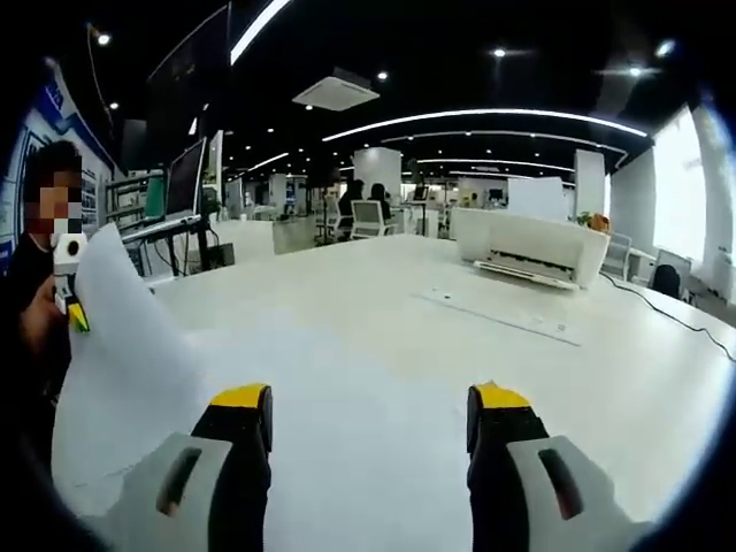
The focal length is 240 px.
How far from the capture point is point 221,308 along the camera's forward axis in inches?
13.43

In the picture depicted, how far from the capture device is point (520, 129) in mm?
3505

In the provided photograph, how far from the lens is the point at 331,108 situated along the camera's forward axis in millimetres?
3137

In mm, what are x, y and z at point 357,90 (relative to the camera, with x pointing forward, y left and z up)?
(2534, 155, 2547)

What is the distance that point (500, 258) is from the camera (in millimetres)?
595

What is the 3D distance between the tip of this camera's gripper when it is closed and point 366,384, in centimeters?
8.8

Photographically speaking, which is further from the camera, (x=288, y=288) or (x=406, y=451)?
(x=288, y=288)

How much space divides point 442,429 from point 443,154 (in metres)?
6.02

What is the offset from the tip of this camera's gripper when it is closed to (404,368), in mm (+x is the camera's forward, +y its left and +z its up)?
(98, -24, -32)

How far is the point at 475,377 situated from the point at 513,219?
45.2cm

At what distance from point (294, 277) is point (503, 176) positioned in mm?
5842

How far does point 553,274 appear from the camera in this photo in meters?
0.48

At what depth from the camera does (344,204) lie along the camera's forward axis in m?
3.56

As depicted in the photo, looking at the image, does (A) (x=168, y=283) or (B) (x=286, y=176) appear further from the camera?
(B) (x=286, y=176)

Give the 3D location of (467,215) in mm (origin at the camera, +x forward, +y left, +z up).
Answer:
(570, -253, 163)

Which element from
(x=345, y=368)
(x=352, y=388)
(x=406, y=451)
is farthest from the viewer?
(x=345, y=368)

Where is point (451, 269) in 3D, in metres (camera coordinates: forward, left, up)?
(0.545, -0.194, 0.023)

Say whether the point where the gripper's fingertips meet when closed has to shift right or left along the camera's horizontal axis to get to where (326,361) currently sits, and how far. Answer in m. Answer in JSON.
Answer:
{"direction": "left", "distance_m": 0.055}

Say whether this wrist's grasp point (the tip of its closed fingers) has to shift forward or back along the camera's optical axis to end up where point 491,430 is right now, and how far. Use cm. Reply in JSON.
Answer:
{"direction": "back", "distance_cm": 6.1}

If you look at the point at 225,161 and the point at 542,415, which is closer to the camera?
the point at 542,415

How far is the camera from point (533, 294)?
390 mm

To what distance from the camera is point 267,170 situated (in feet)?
15.90

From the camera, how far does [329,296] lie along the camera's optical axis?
40.1 centimetres

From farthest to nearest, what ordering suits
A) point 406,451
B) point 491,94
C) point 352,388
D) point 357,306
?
1. point 491,94
2. point 357,306
3. point 352,388
4. point 406,451

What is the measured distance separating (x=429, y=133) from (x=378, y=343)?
5.66 metres

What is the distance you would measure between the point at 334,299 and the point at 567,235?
0.53 meters

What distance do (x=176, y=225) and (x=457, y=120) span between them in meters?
5.05
